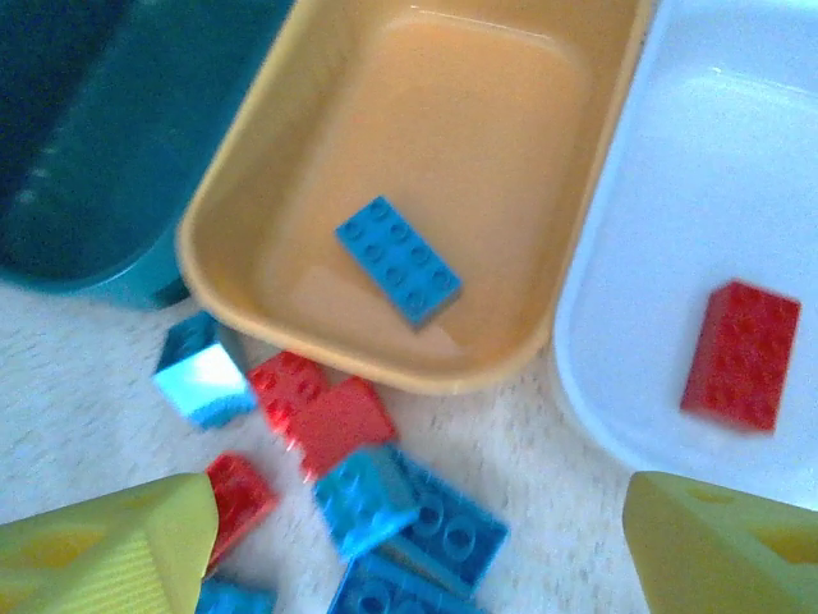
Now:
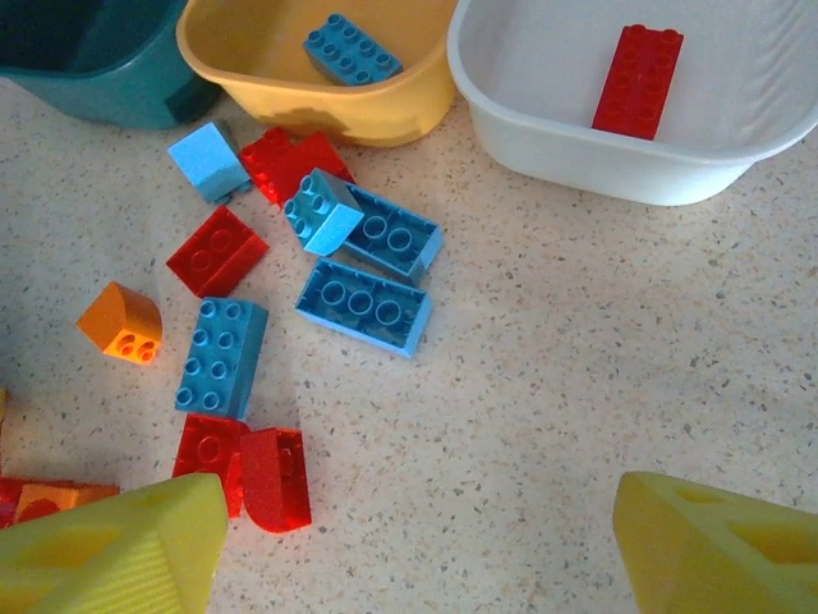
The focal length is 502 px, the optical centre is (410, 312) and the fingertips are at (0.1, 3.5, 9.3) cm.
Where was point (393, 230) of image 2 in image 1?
[449, 525]
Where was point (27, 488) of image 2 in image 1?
out of view
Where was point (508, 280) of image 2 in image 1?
[582, 580]
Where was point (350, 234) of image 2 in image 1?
[398, 532]
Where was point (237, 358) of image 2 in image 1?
out of view
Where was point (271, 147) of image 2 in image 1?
[292, 381]
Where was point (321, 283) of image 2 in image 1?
[358, 592]
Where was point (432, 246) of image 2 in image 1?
[500, 553]
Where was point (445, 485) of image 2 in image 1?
out of view
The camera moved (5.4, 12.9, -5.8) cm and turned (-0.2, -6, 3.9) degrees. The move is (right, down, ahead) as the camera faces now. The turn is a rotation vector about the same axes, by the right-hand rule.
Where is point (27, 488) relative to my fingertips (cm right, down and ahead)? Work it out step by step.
Same point in image 1: out of view, so can't triangulate
Depth by eye ≈ 25.3 cm
Right of the camera ≈ -19.6 cm
Down from the camera ≈ 9.0 cm
From the fingertips = (right, down, depth) − fingertips = (-19.6, 9.0, 25.3) − (0.1, 3.5, 9.3) = (-19.7, 5.5, 16.0) cm
Is that point where the fingertips would close? no
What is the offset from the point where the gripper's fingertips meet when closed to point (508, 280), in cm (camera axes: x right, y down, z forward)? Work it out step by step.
Same point in image 1: (582, 580)
Lens distortion: small
With the camera's turn undone = (582, 580) rotated by (0.2, 6, -3.9) degrees = (662, 575)
Shift in y = 575 − 280 = 295 px
Pixels from centre = 575 − 312 = 263 px
Depth = (focal length × move down − pixels from centre × move ahead) / shift = (502 × 12.9 − 263 × (-5.8)) / 295 = (6475.8 − (-1525.4)) / 295 = 8001.2 / 295 = 27.1 cm
Right of the camera = (x − centre x) × depth / focal length = (508 − 410) × 27.1 / 502 = 5.3 cm
Down from the camera = (y − centre y) × depth / focal length = (280 − 312) × 27.1 / 502 = -1.7 cm
From the fingertips = (right, down, depth) − fingertips = (5.3, -1.7, 27.1) − (0.1, 3.5, 9.3) = (5.2, -5.2, 17.8) cm
Is that point where the fingertips would close? no
